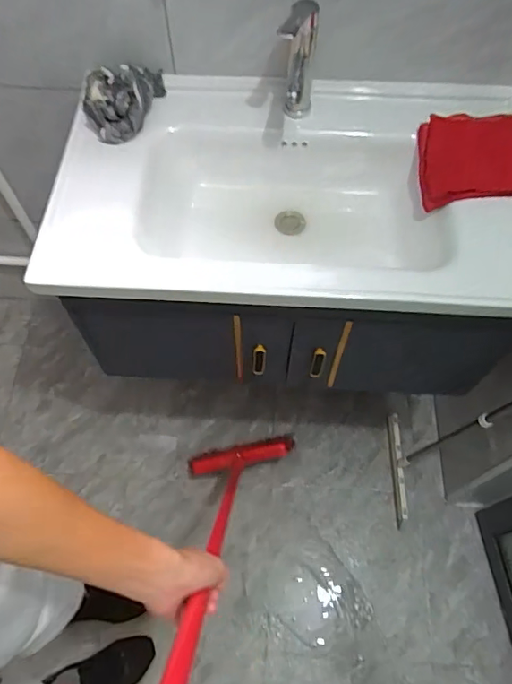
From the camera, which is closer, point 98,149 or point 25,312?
point 98,149

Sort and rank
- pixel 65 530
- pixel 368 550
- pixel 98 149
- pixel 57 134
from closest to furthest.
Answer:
pixel 65 530 < pixel 98 149 < pixel 57 134 < pixel 368 550

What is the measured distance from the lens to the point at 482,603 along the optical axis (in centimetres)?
129.5

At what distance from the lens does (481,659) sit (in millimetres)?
1238

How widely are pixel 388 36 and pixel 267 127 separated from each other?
259 mm

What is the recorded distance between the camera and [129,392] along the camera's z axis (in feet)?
5.032

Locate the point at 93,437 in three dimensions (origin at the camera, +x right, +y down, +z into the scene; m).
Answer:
(-0.471, 0.278, 1.489)

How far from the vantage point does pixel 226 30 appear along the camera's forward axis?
95.3 centimetres

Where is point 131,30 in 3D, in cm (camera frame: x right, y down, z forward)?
(-23.4, -58.4, 96.3)

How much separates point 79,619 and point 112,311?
0.814 m

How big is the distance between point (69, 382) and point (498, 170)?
1261 millimetres

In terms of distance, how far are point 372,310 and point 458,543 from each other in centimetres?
86.6

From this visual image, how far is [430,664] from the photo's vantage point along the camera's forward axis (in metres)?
1.220

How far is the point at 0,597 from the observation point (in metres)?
0.557

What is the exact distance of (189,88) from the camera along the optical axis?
0.968 metres

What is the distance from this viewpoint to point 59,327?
64.31 inches

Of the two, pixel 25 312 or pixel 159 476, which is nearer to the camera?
pixel 159 476

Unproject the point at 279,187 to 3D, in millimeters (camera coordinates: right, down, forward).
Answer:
(46, -297, 992)

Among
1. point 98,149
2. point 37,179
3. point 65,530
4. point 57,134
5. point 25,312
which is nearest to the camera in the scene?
point 65,530

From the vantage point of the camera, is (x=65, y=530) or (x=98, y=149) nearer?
(x=65, y=530)

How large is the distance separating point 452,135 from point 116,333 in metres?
0.681

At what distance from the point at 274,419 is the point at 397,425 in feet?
1.154

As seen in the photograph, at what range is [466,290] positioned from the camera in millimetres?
768
